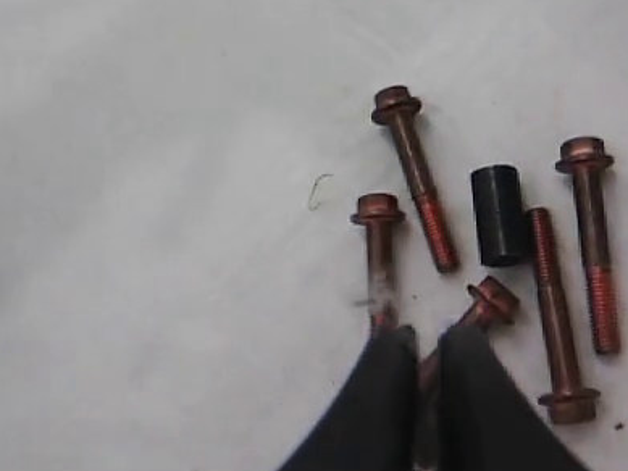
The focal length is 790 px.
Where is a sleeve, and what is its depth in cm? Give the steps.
Position in the image: (502, 213)
Edges: (495, 164), (508, 267)
Apparent size = sqrt((508 - 495)^2 + (267 - 164)^2) = 104 px
Physical size ≈ 3.7 cm
Distance from the camera = focal length * physical size / apparent size = 790 * 3.7 / 104 = 28.1 cm
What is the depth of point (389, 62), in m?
0.32
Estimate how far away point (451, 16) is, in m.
0.32
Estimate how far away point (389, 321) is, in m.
0.29
